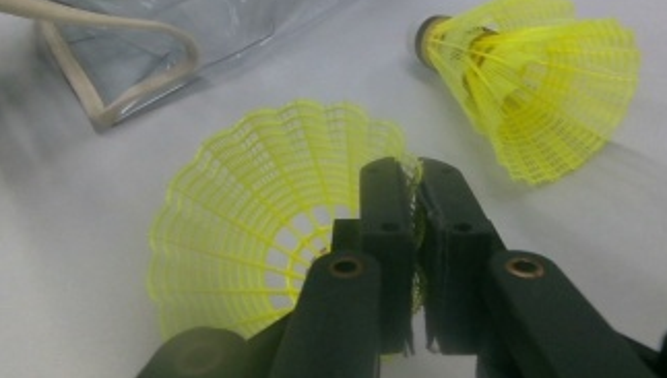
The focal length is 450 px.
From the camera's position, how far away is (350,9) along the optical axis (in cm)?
29.0

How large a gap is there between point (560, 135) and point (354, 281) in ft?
0.497

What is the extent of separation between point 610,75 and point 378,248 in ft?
0.477

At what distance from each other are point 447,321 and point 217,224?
0.104 meters

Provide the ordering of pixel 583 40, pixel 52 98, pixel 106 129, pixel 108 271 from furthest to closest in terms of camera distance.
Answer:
pixel 52 98
pixel 106 129
pixel 108 271
pixel 583 40

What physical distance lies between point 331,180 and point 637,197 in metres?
0.117

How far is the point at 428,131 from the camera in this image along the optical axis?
0.683 feet

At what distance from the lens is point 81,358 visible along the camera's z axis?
0.178 m

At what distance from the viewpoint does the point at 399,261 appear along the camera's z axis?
78mm

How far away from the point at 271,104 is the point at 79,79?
13.3 cm

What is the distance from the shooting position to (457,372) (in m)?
0.143

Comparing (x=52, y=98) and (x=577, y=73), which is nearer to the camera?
(x=577, y=73)

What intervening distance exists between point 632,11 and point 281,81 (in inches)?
7.78

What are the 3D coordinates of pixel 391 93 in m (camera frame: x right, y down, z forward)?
(0.030, -0.050, 0.230)

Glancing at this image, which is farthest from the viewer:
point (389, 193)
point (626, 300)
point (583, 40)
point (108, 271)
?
point (108, 271)

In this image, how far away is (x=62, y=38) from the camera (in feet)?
1.092

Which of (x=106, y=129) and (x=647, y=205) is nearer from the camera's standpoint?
(x=647, y=205)

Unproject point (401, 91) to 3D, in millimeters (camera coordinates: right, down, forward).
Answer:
(36, -51, 229)

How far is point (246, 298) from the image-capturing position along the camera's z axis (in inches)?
6.15

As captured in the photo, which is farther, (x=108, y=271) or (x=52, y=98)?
(x=52, y=98)

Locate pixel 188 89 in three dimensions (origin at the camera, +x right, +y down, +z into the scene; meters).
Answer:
(-0.086, -0.060, 0.272)

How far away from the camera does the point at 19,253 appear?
0.221 metres

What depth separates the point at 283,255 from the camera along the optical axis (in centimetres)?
17.2
